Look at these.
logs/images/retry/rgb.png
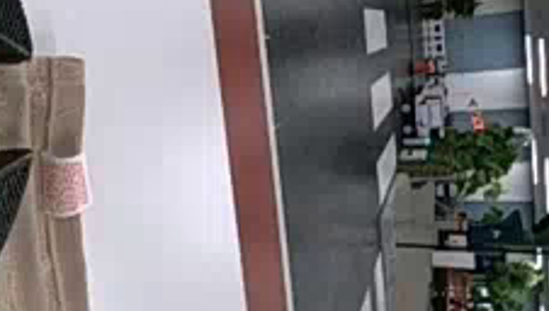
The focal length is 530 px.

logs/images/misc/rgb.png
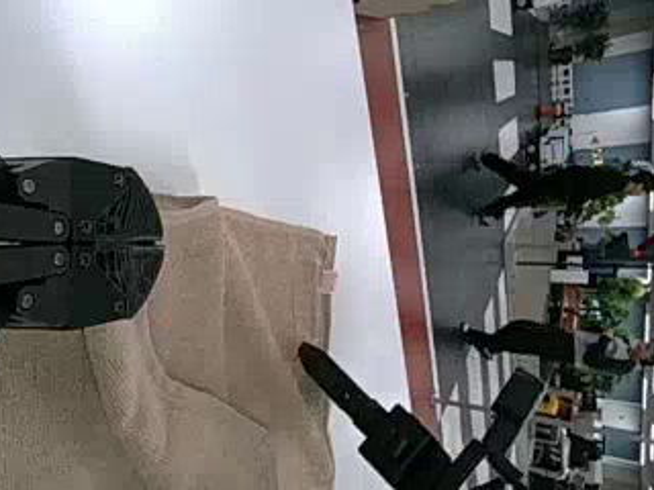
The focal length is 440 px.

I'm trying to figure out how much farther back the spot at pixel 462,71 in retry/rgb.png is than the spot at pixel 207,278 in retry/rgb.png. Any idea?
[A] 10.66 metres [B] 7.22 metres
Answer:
A
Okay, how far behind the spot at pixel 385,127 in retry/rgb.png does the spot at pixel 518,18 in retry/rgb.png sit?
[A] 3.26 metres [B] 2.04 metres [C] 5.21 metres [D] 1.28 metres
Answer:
A
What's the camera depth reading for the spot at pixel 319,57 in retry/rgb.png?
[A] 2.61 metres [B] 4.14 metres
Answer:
B
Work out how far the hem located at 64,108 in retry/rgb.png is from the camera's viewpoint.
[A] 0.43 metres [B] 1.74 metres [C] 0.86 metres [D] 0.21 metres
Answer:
D
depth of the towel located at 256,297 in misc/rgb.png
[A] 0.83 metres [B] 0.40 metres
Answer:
B
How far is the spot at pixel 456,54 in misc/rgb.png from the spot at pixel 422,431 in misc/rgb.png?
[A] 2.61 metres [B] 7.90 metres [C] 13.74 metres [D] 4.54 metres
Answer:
D
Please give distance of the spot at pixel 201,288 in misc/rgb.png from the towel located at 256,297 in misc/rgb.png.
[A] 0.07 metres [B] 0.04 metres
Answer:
A
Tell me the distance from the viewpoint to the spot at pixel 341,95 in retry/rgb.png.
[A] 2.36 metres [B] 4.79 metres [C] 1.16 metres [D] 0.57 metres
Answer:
B
